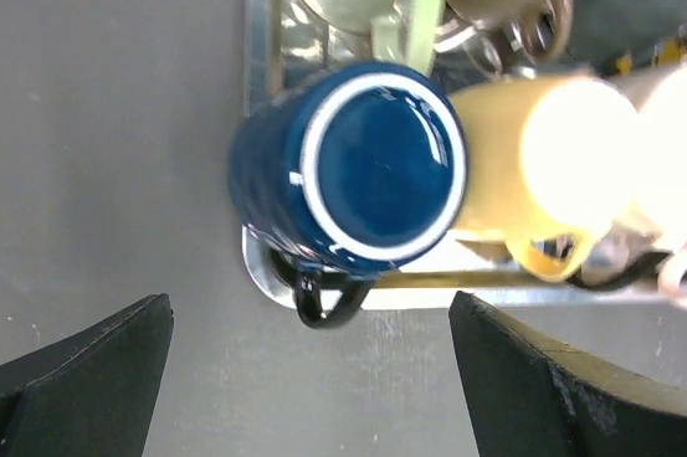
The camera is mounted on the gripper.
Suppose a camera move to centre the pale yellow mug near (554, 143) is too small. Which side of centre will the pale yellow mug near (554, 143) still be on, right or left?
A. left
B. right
B
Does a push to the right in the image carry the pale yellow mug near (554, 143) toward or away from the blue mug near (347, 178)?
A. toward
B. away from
B
